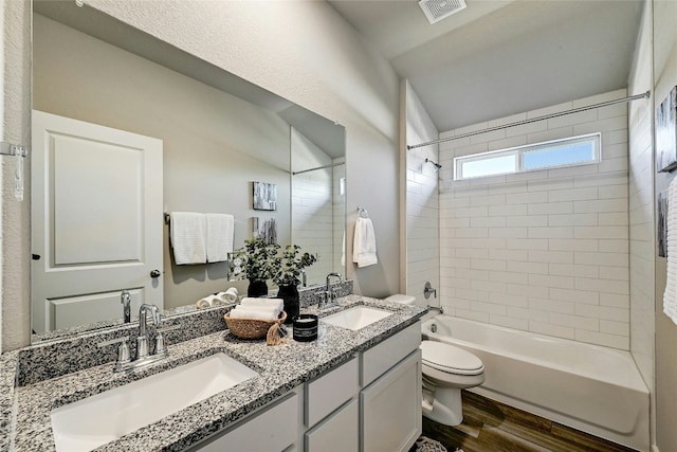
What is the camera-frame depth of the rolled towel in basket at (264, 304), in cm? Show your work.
Edge pixels: (241, 299), (283, 308)
True size across the view ≈ 18.5 cm
Size in pixels = √((283 − 241)² + (308 − 299)²) = 43 px
Focal length ≈ 290 px
Depth = focal length × true size / size in pixels = 290 × 18.5 / 43 = 124.8 cm
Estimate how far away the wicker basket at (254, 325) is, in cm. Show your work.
Edge pixels: (224, 321), (284, 320)
True size across the view ≈ 24.3 cm
Size in pixels = √((284 − 224)² + (321 − 320)²) = 60 px
Depth = focal length × true size / size in pixels = 290 × 24.3 / 60 = 117.5 cm
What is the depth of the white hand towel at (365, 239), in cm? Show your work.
Edge pixels: (361, 216), (365, 267)
True size across the view ≈ 38.0 cm
Size in pixels = √((365 − 361)² + (267 − 216)²) = 51 px
Depth = focal length × true size / size in pixels = 290 × 38.0 / 51 = 216.1 cm
